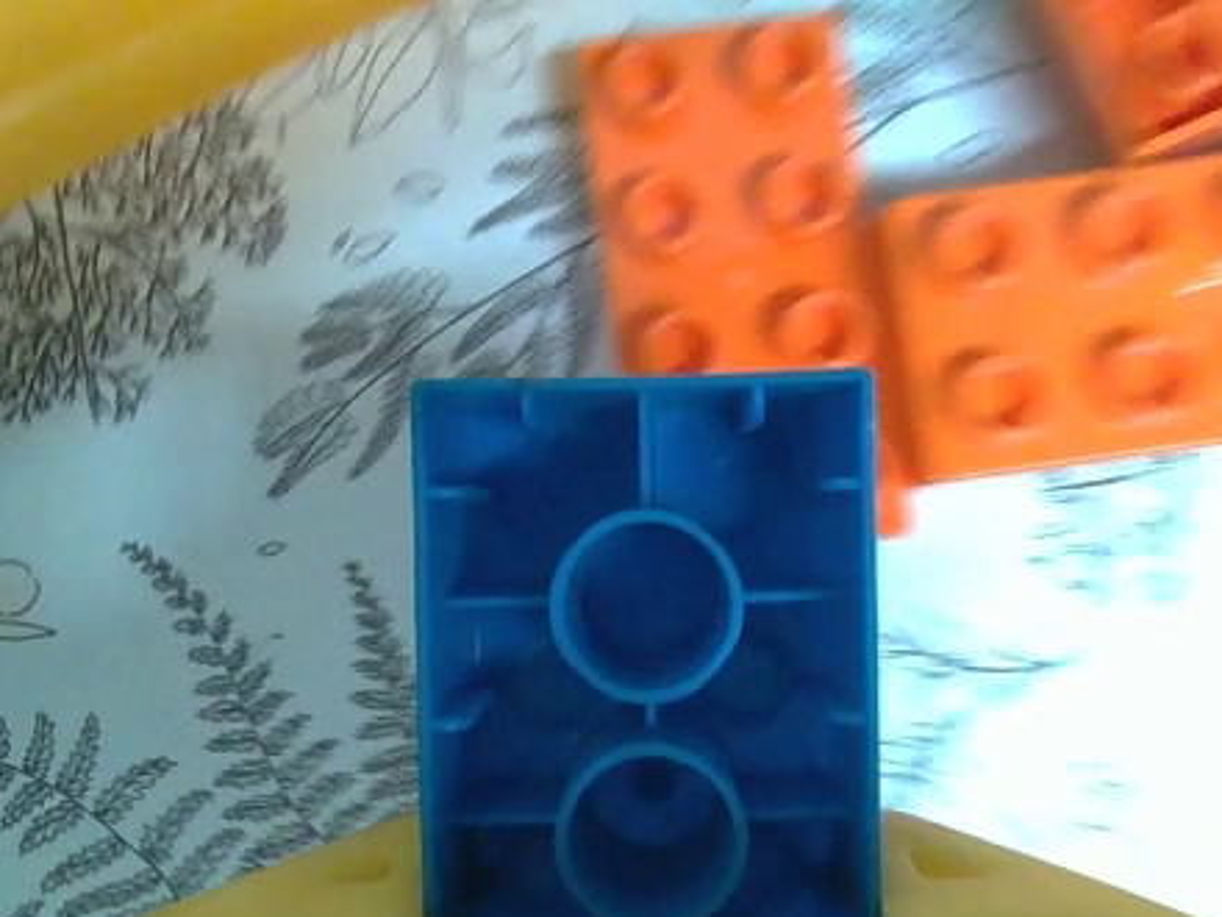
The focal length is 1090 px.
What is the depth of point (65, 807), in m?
0.132
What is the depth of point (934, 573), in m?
0.133
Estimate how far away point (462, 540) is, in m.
0.080
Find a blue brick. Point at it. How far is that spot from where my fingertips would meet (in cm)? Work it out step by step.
Where the fingertips would meet: pixel (652, 864), depth ≈ 9.4 cm
Blue brick: pixel (651, 548), depth ≈ 7.8 cm
Forward = object depth - fingertip depth = 7.8 - 9.4 = -1.6 cm
Right of the fingertips ≈ 0.0 cm
Down from the fingertips ≈ -2.9 cm
Distance = sqrt(forward^2 + right^2 + down^2) = sqrt((-1.6)^2 + 0.0^2 + (-2.9)^2) = 3.3 cm
